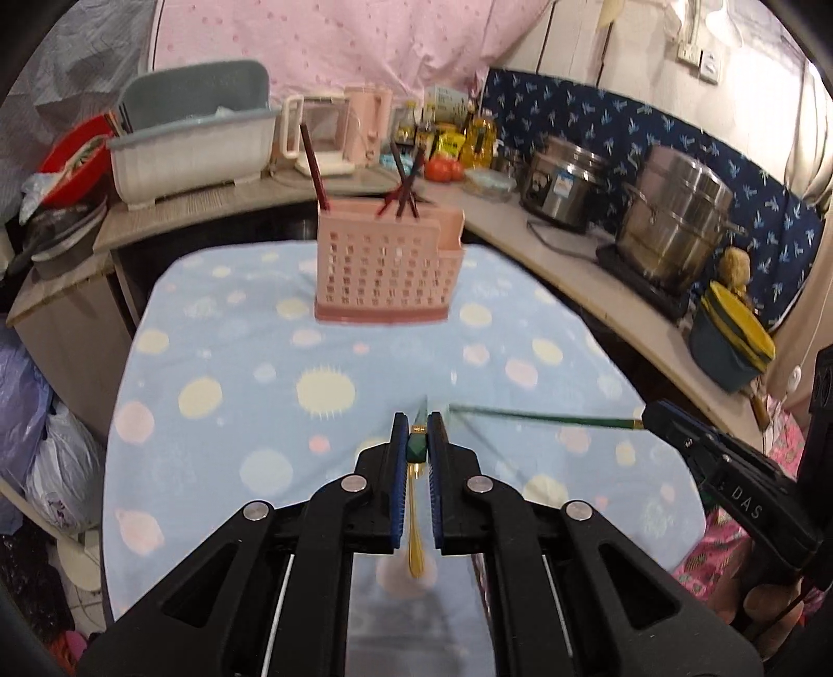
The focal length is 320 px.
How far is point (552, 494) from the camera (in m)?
0.274
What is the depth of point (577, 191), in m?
0.772
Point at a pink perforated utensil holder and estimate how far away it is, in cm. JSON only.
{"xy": [388, 268], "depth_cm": 37.7}
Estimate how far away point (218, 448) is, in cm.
24.2
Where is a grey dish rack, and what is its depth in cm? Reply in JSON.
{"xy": [192, 146], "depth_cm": 44.5}
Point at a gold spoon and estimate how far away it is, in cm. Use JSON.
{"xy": [415, 526], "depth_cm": 23.5}
